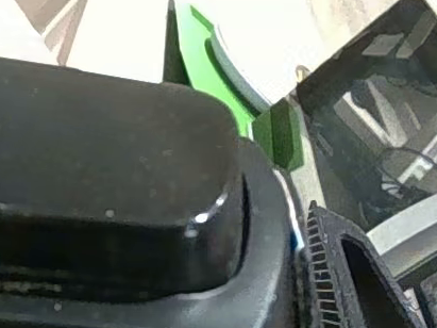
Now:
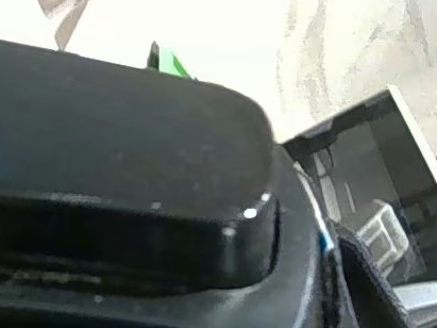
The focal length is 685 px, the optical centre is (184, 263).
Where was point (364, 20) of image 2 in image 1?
out of view
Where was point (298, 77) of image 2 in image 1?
[331, 3]
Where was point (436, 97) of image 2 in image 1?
out of view
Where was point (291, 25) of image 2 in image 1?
out of view
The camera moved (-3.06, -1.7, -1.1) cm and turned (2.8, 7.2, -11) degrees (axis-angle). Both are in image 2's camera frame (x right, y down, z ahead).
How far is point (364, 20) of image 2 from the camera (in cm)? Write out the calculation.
Match in image 1: out of view, so can't triangulate
Estimated depth: about 151.2 cm
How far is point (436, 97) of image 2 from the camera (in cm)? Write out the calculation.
Match in image 1: out of view, so can't triangulate
Estimated depth: about 141.1 cm
